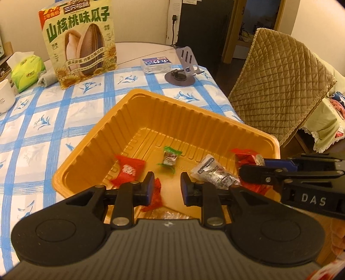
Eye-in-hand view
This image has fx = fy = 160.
From the camera's viewpoint, the farther of the grey phone stand at (185,69) and the quilted brown cover at (280,81) is the quilted brown cover.
From the camera's viewpoint, the farther of the red candy at (128,170) and the orange tray at (185,112) is the orange tray.
From the camera's viewpoint, the farther of the spot at pixel (179,5) and the small green-wrapped candy at (170,158) is the spot at pixel (179,5).
From the camera's viewpoint, the farther of the spot at pixel (260,19) and the spot at pixel (146,198) is the spot at pixel (260,19).
